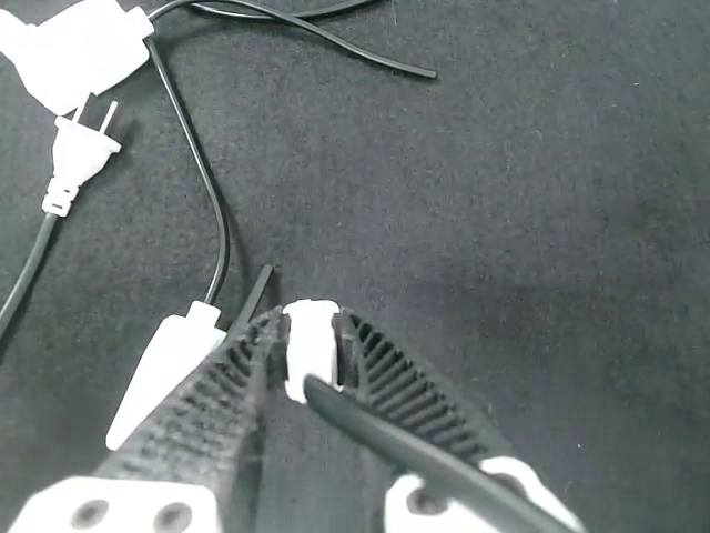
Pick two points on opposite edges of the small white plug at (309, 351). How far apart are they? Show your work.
Physical size ≈ 1.2 cm
Opposite edges: (287, 351), (337, 351)
Size in the image = 337 - 287 = 50 px
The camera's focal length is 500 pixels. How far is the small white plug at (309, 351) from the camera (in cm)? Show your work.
Distance from the camera = focal length × physical size / size in the image = 500 × 1.2 / 50 = 12.0 cm
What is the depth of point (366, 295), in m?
0.202
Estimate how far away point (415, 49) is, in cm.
22.4
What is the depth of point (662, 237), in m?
0.203
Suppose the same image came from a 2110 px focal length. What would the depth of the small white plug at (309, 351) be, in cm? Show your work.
Distance from the camera = focal length × physical size / size in the image = 2110 × 1.2 / 50 = 50.6 cm
